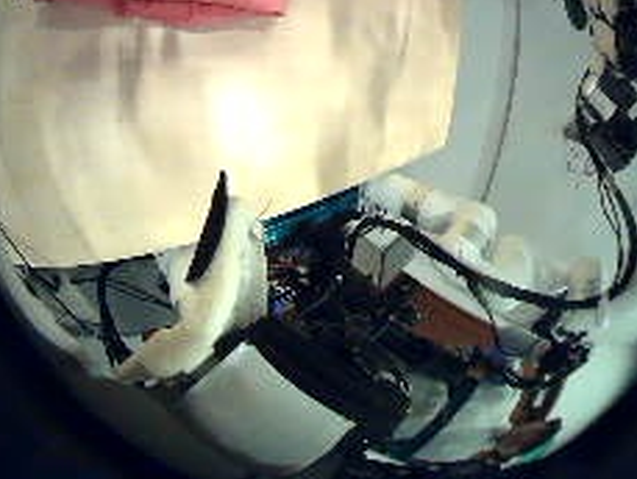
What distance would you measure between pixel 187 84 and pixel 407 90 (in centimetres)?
43.9

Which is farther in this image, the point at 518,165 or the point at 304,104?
the point at 518,165

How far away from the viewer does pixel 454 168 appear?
105.3 cm

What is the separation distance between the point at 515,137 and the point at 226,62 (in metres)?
1.22

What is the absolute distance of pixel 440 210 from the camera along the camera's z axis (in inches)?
15.82

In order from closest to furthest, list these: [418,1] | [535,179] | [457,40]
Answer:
[418,1], [457,40], [535,179]

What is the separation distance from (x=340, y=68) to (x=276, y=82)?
115 mm

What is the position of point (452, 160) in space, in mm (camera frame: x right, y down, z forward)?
(782, -391, 1034)

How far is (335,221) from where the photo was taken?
55.1 cm

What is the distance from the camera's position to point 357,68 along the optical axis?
263mm

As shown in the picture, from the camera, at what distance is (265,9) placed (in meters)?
0.12

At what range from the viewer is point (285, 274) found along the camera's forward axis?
25.88 inches

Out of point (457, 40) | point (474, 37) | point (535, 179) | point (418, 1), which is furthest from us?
point (535, 179)

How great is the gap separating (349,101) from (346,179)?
0.16m

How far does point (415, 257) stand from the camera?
1.69 meters

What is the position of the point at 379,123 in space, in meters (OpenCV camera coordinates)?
(0.126, -0.227, 0.375)

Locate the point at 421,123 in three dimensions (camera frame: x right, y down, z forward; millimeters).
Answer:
(281, -287, 466)

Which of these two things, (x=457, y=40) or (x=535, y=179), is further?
(x=535, y=179)

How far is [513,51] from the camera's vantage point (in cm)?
42.4

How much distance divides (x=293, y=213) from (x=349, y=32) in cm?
36.4

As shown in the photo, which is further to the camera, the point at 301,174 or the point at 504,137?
the point at 504,137

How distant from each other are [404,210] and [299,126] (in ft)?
1.01

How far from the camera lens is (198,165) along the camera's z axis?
0.801 feet
